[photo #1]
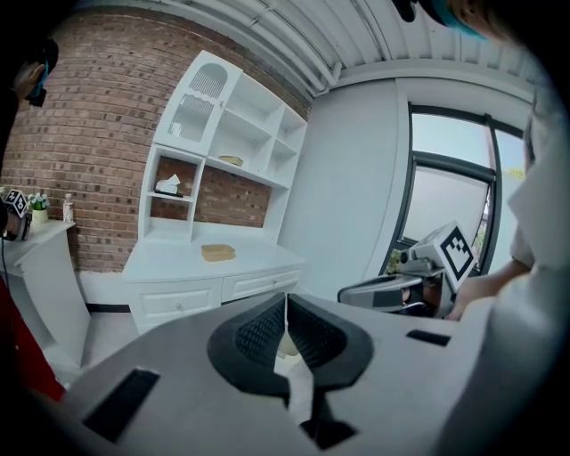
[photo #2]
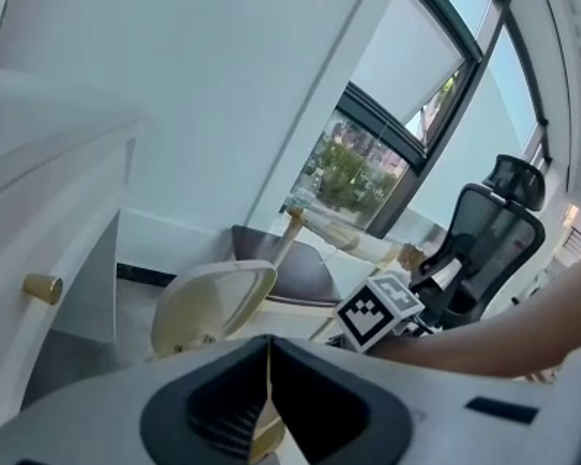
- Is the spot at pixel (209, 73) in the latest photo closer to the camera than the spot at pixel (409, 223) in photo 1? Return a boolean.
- True
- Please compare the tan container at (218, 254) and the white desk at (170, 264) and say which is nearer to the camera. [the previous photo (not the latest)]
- The white desk.
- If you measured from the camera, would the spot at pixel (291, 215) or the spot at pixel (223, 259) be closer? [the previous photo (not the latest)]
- The spot at pixel (223, 259).
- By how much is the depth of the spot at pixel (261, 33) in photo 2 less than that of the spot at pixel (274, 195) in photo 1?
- 77.4 cm.
